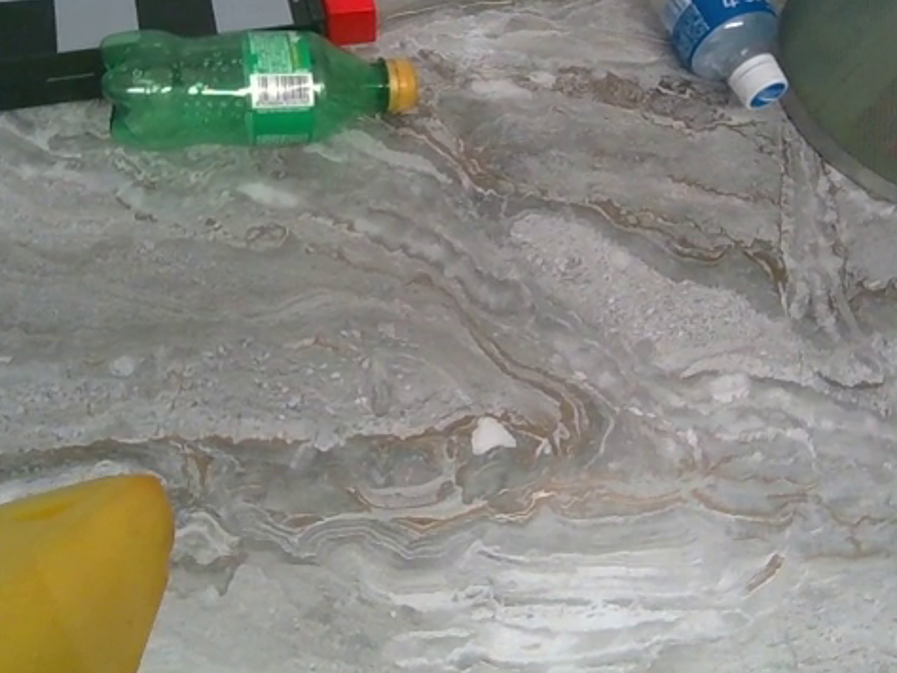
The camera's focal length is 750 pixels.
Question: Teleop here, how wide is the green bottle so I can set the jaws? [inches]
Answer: roughly 2.3 inches

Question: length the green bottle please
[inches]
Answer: roughly 6.2 inches

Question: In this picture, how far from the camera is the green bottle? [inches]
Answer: roughly 14.8 inches

